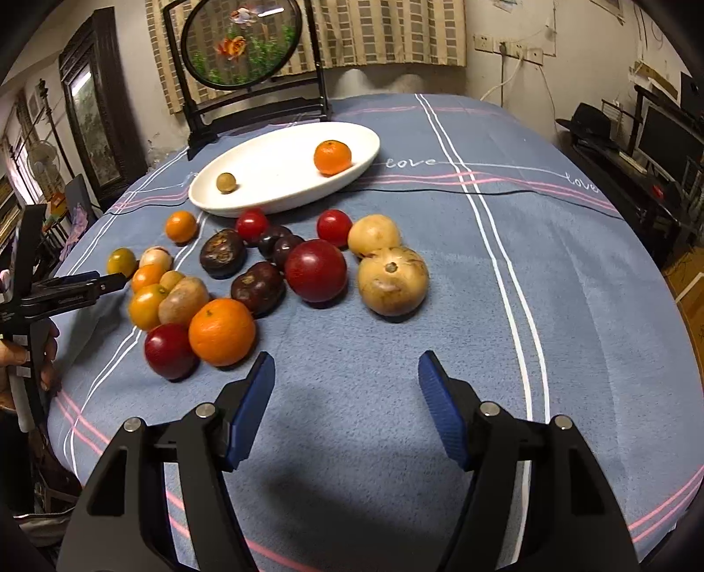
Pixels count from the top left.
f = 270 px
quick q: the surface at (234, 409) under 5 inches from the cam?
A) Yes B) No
A) Yes
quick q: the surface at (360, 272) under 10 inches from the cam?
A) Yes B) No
A) Yes
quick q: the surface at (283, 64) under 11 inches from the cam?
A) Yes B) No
B) No
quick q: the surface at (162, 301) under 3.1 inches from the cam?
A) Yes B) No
B) No
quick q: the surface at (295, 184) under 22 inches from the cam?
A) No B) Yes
B) Yes
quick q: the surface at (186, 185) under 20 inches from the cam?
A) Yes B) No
A) Yes
